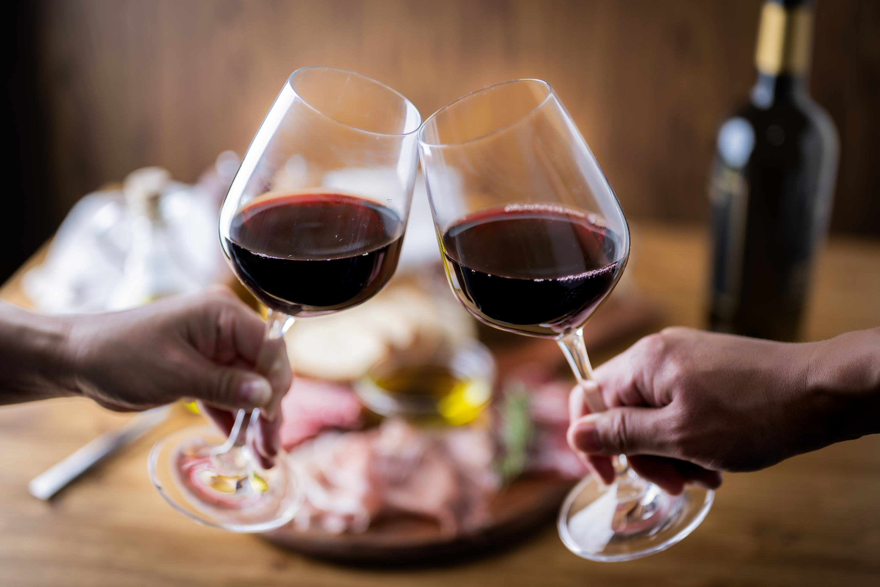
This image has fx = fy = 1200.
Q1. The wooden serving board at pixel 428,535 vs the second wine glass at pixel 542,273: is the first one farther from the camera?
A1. yes

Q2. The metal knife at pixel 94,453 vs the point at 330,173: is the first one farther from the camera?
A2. yes

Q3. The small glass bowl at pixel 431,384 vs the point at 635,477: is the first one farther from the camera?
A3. yes

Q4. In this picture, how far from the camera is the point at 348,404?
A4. Depth: 81.3 cm.

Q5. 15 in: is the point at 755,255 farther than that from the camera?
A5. yes

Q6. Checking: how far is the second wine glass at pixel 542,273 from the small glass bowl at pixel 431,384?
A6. Close to 29.3 cm.

